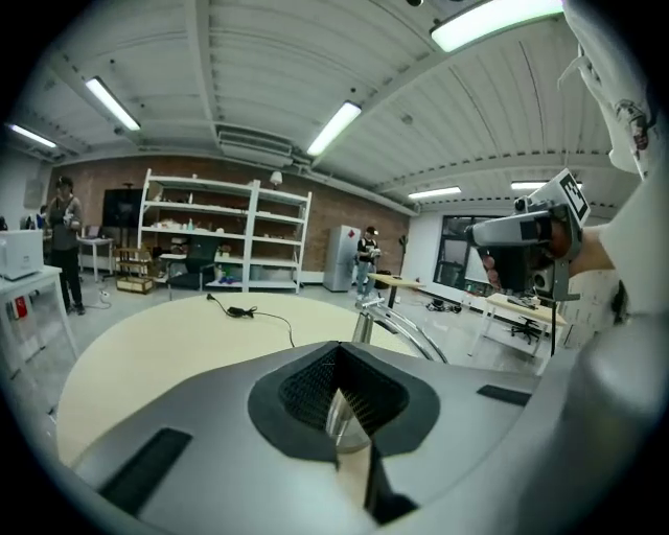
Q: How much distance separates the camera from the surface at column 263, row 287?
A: 2.97 m
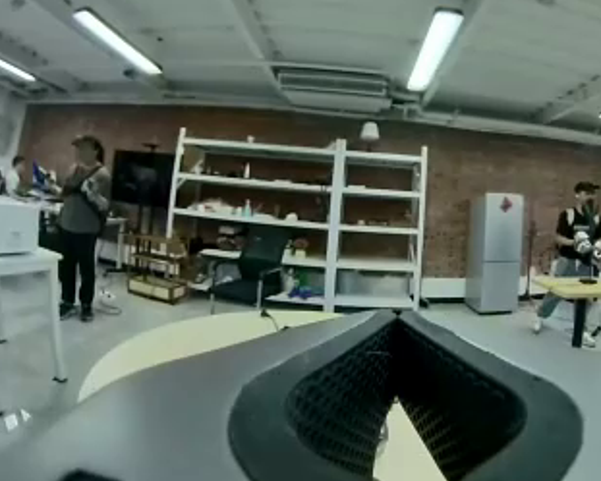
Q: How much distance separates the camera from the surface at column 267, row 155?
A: 3.67 m
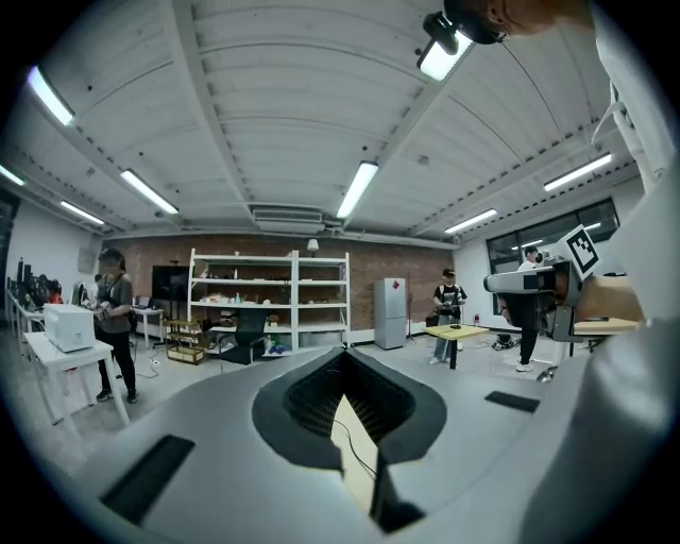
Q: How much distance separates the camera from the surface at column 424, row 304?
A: 4.09 m
